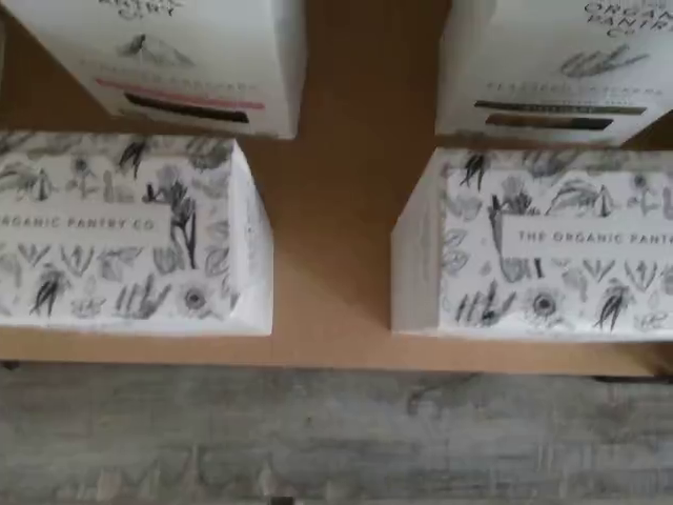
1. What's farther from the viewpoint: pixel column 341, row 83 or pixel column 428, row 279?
Pixel column 341, row 83
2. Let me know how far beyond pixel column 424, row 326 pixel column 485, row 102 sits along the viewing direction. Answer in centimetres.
Roughly 10.6 cm
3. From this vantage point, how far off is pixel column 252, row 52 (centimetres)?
Roughly 29.1 cm
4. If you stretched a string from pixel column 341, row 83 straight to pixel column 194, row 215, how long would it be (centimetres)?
Roughly 22.9 cm
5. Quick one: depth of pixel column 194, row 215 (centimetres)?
Roughly 21.3 cm
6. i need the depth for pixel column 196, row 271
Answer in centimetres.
Roughly 21.3 cm
